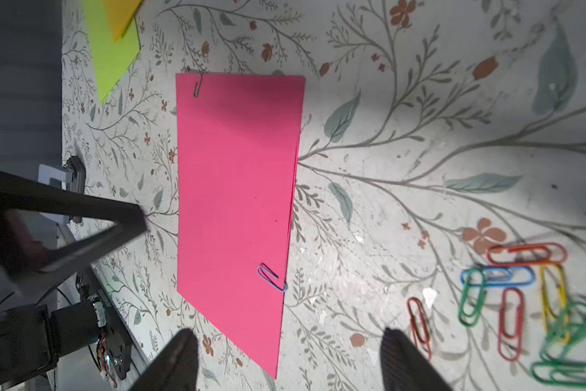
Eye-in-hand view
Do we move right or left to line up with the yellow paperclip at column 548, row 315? Should be right.
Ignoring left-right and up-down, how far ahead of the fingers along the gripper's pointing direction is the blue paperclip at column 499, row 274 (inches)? About 1.6 in along the axis.
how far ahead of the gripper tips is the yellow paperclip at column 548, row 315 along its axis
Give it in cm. Still 2.5 cm.
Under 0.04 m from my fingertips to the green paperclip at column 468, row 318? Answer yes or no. No
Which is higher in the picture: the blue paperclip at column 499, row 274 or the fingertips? The blue paperclip at column 499, row 274 is higher in the picture.
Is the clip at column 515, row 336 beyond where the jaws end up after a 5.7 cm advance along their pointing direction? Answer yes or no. No
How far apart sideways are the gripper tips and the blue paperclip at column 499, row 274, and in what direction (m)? 0.089 m to the right, approximately.
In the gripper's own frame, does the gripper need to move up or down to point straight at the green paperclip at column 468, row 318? You'd move down.
